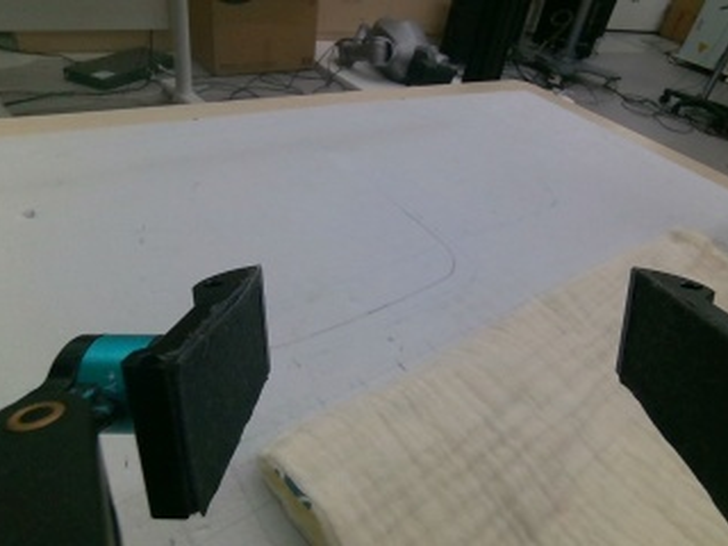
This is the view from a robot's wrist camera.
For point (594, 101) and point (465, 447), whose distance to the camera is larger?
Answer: point (594, 101)
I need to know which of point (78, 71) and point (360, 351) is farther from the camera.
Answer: Point (78, 71), I'd say.
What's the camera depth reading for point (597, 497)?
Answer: 17.3 cm, roughly.
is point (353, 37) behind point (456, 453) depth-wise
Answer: yes
